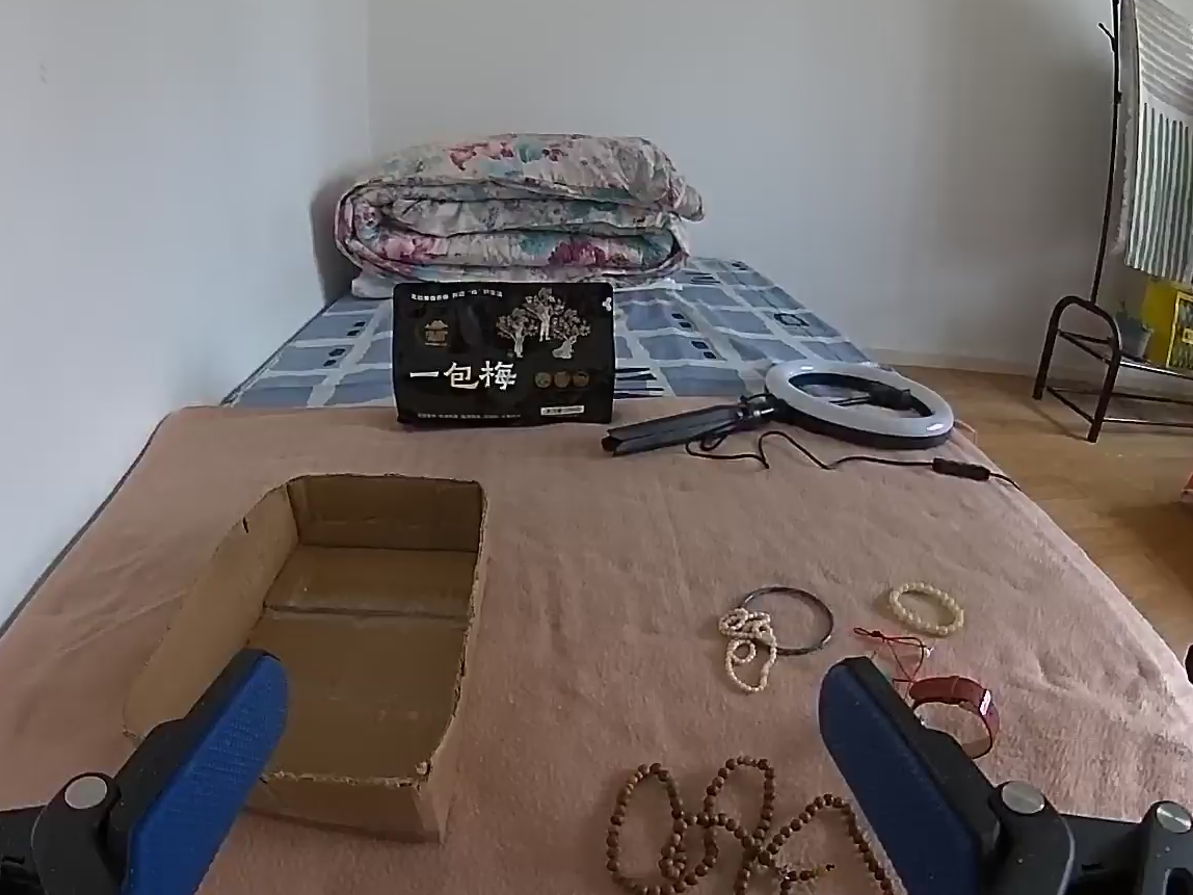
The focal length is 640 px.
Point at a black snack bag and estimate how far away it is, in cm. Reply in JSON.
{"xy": [484, 351], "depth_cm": 66.5}
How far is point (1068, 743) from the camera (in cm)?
28.6
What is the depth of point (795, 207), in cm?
165.1
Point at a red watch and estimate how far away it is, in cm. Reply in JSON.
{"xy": [963, 693], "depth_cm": 28.6}
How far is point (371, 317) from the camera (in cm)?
114.9
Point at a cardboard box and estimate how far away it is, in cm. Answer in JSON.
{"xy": [346, 576], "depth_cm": 45.5}
